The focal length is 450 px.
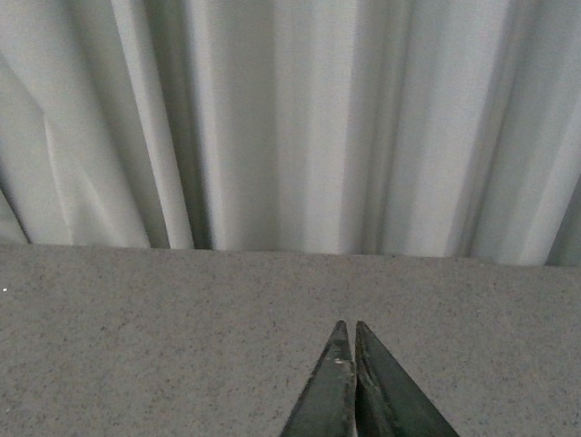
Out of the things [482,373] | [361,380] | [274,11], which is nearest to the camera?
[361,380]

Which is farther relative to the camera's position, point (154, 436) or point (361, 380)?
point (154, 436)

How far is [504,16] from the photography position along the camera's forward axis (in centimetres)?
39.6

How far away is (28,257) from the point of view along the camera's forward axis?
21.48 inches

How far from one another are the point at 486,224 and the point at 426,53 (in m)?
0.244

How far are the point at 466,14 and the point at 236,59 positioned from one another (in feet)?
0.728

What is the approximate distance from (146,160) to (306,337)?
27.1cm

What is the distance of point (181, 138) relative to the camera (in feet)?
1.681

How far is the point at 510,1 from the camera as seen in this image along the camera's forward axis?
1.275 feet

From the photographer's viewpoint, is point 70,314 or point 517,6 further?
point 70,314

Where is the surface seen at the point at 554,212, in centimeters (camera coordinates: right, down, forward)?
(30.4, -0.7, 50.7)

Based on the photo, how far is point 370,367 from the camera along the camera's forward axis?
82mm

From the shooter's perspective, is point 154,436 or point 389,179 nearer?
point 154,436

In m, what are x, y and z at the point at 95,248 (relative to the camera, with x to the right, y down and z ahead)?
(-0.241, 0.037, 0.561)

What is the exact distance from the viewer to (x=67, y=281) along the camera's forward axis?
50.6cm

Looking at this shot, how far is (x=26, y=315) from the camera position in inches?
18.13

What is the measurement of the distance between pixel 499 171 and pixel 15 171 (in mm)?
577

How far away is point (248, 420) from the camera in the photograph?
13.99 inches

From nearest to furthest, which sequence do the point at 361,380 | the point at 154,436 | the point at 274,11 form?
the point at 361,380 < the point at 154,436 < the point at 274,11

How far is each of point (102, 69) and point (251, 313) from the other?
0.291 m

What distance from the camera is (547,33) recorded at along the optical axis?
1.473ft

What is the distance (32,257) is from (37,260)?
1.3cm

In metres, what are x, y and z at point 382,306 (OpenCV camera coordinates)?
(0.097, 0.093, 0.470)
